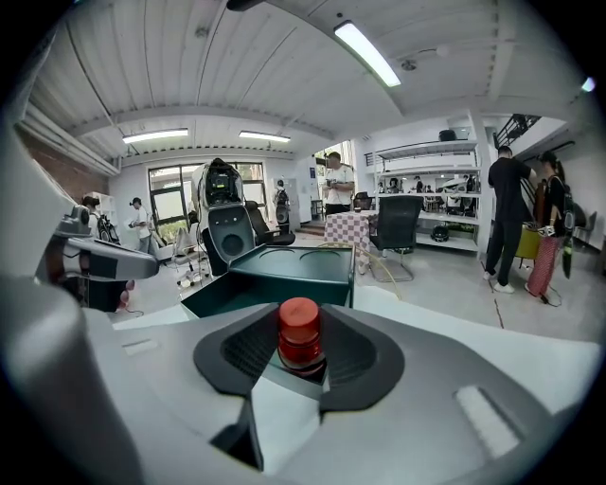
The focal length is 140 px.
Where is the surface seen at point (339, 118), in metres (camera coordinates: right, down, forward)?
(0.886, -2.779, 2.738)

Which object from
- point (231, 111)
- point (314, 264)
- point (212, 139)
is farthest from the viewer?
point (212, 139)

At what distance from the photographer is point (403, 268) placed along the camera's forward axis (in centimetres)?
173.6

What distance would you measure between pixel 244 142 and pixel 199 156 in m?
1.43

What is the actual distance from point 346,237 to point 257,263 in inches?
66.81

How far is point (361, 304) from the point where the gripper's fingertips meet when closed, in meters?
0.18

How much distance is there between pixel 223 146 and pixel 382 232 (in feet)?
15.20

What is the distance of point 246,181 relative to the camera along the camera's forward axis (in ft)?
14.77

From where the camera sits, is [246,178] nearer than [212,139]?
No

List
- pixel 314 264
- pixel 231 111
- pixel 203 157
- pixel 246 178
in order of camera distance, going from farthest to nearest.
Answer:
pixel 246 178
pixel 203 157
pixel 231 111
pixel 314 264

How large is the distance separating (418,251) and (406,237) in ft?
4.24

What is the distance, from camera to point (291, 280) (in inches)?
8.67

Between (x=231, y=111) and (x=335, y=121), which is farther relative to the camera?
(x=335, y=121)

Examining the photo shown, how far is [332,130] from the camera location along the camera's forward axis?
3.32 metres

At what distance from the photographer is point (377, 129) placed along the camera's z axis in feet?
8.88

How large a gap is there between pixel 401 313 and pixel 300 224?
17.164ft

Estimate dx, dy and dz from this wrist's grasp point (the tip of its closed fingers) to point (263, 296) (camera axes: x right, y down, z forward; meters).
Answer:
(-0.067, 0.063, 0.157)

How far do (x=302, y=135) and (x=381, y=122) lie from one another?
2.09 m

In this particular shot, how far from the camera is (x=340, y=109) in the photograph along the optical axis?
2.35 m

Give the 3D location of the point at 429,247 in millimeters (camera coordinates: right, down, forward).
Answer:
(2536, 202, 2291)

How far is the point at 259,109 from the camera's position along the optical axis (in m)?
2.18

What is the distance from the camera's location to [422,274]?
5.086ft

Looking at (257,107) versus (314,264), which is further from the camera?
(257,107)

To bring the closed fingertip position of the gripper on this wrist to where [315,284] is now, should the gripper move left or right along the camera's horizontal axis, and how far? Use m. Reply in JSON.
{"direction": "right", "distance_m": 0.028}

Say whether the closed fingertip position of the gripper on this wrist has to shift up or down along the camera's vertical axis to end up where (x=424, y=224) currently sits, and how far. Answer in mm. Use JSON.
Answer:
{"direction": "up", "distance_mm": 329}

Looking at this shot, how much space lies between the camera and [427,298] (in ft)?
3.74

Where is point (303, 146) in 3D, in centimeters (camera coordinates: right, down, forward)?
(6.4, -305.2, 433.2)
